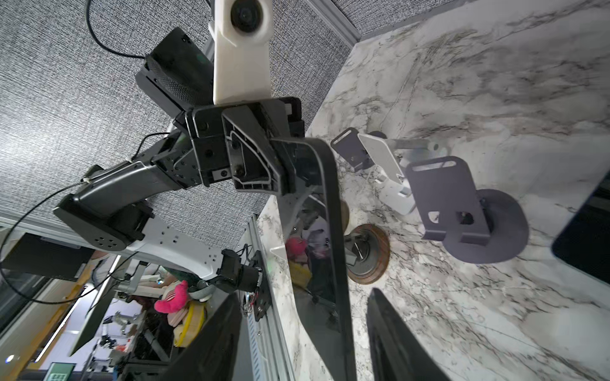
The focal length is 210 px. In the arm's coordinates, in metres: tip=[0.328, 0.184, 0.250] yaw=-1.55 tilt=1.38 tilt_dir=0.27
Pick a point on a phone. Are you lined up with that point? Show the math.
Phone: pixel (310, 205)
Spot straight below the gripper: (346, 318)
Error right in the image ~ 0.017 m (measured parallel to the ground, though from here the point appears left of the landing spot)
Error up in the image ~ 0.041 m
Image right, in the arm's axes = (cos(yaw), sin(yaw)) = (cos(-1.55), sin(-1.55)) = (0.021, -1.000)
Image up, in the arm's axes = (-sin(yaw), cos(yaw)) = (1.000, 0.021)
Move = error right * image right + error up * image up = 0.017 * (0.021, -1.000) + 0.041 * (1.000, 0.021) = (0.041, -0.016) m
Goal = tip + move = (0.328, 0.184) + (0.041, -0.016) = (0.369, 0.168) m
Distance to move = sqrt(0.041**2 + (-0.016)**2) = 0.044 m
Lined up (within 0.02 m)? 0.044 >= 0.02, so no
